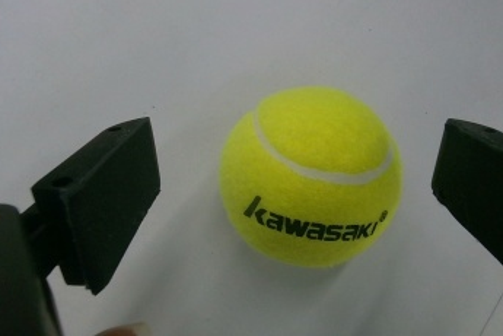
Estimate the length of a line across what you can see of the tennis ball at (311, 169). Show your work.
Physical size ≈ 5.8 cm
Edges: (311, 86), (311, 266)
Size in the image = 266 − 86 = 180 px
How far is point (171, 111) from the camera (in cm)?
15.5
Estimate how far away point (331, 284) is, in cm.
14.3
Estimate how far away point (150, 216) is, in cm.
14.1
